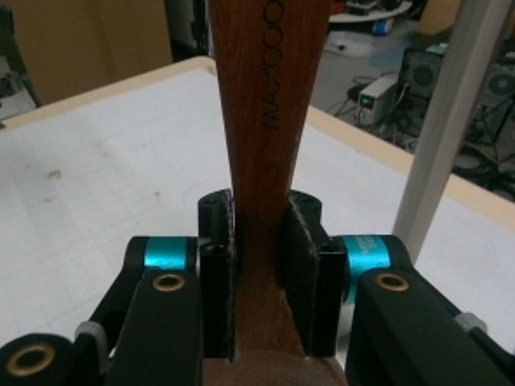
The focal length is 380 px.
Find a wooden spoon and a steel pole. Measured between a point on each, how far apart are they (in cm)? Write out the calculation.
Wooden spoon: at (267, 131), depth ≈ 7.6 cm
Steel pole: at (449, 131), depth ≈ 17.0 cm
Gap in the image plane ≈ 9.7 cm
Depth gap = 17.0 − 7.6 = 9.4 cm
Straight-line distance = √(gap in the image plane² + depth gap²) = √(9.7² + 9.4²) = 13.5 cm
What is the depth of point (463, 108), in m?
0.163
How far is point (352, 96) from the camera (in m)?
1.947
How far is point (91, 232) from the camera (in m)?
0.415
